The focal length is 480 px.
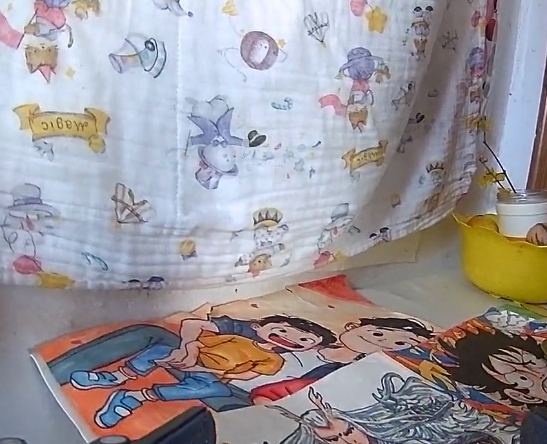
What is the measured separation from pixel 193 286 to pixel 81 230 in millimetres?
120

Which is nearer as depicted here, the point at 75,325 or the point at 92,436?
the point at 92,436

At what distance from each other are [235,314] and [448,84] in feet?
1.402

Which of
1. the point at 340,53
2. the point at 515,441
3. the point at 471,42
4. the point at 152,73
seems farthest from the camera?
the point at 471,42

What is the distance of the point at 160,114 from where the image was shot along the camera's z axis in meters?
0.359

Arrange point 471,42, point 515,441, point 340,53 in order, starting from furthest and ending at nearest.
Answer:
point 471,42 > point 340,53 > point 515,441

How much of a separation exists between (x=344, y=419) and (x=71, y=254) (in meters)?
0.236

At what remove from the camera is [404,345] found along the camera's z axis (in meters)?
0.449

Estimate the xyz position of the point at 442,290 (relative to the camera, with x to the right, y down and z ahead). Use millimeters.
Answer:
(240, 96, 647)

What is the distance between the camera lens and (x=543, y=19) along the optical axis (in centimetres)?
72.6

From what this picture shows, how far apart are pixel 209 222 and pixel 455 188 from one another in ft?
1.442

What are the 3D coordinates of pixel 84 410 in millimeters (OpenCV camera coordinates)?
(-129, 116, 279)

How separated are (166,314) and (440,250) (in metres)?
0.478

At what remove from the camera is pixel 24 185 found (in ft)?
1.015

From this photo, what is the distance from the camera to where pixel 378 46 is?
47.2 cm

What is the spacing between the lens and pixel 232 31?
0.376 metres

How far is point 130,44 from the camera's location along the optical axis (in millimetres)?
334

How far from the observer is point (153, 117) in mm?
356

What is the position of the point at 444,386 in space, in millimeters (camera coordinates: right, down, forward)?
(137, 134, 355)

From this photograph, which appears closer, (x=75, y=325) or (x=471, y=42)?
(x=75, y=325)

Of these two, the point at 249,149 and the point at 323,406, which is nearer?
the point at 323,406

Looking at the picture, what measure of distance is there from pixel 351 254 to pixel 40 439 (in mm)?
393

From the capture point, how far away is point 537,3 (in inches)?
28.83
